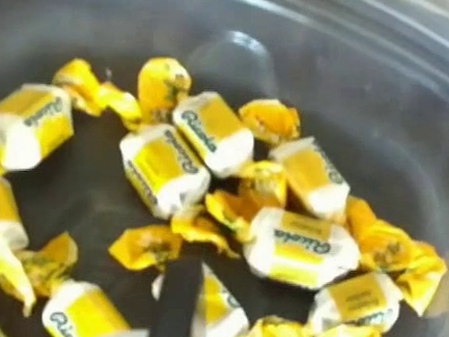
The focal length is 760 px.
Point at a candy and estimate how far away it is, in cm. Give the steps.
Pixel: (302, 252)
Edge pixels: (249, 237), (357, 265)
Span in the image = √((357 − 249)² + (265 − 237)²) = 112 px
Physical span ≈ 2.8 cm
Distance = focal length × physical span ÷ span in the image = 760 × 2.8 ÷ 112 = 19.0 cm
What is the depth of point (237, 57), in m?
0.212
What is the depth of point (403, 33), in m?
0.195
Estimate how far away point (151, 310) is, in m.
0.191
